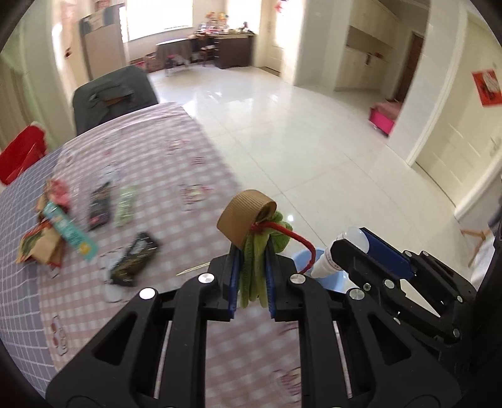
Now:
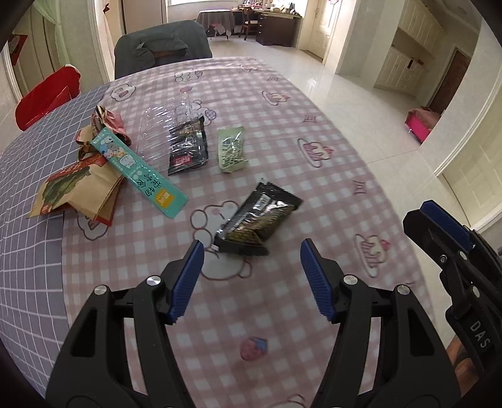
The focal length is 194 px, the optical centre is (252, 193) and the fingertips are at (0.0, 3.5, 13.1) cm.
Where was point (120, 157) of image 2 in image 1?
[60, 221]
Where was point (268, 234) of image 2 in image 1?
[136, 271]
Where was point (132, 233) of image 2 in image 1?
[71, 272]
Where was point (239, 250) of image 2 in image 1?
[119, 282]
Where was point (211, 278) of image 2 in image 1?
[108, 301]
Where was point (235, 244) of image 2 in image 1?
[117, 278]
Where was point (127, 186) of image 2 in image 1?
[66, 241]
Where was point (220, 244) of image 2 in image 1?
[112, 278]
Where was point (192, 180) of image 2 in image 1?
[101, 234]
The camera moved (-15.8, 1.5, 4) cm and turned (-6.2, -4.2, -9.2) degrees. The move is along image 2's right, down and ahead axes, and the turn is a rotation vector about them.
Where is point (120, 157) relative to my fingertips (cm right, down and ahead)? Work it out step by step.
Match in image 1: (60, 221)
Lens distortion: too large to triangulate
Depth by eye ≈ 18.0 cm
Right of the camera ≈ -14.8 cm
Down from the camera ≈ -4.1 cm
From the fingertips = (right, down, depth) - fingertips = (-14.8, -4.1, 18.0) - (0.0, 3.5, 13.1) = (-14.8, -7.6, 4.9) cm
If I closed now, would that point be between the fingertips? no
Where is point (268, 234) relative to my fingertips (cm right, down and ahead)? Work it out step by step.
Match in image 1: (136, 271)
Lens distortion: too large to triangulate
Depth by eye ≈ 17.7 cm
Right of the camera = (x - centre x) * depth / focal length = (268 - 252) * 17.7 / 194 = 1.5 cm
Down from the camera = (y - centre y) * depth / focal length = (234 - 193) * 17.7 / 194 = 3.7 cm
From the fingertips = (right, down, depth) - fingertips = (1.5, 3.7, 17.7) - (0.0, 3.5, 13.1) = (1.5, 0.2, 4.6) cm
If I closed now, would that point be between the fingertips? no
